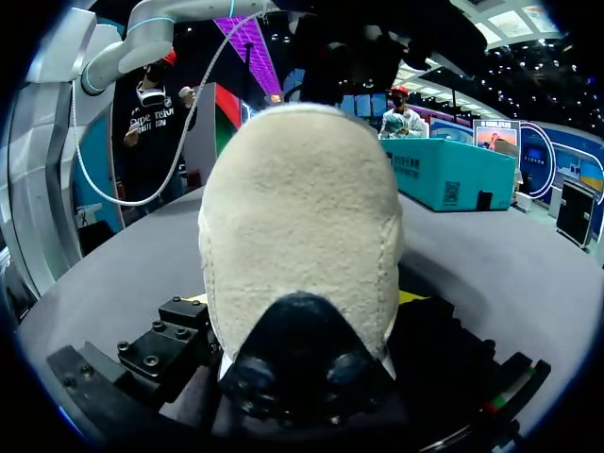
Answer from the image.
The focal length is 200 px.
What's the depth to the spot at pixel x=456, y=292?
=> 13.1 cm.
Depth-wise, which is further back, the spot at pixel x=459, y=190 or the spot at pixel x=387, y=203?
=> The spot at pixel x=459, y=190.
I'd like the distance from the camera to the spot at pixel x=218, y=73.
=> 376.4 cm.
Is it the case that the spot at pixel x=214, y=149 lies farther from the camera than the spot at pixel x=392, y=361? Answer yes or no.
=> Yes.
What's the depth to the spot at pixel x=243, y=88?
=> 427.3 cm.
So how far is the spot at pixel x=218, y=73 from the spot at pixel x=456, y=292?
=> 573.9 cm.
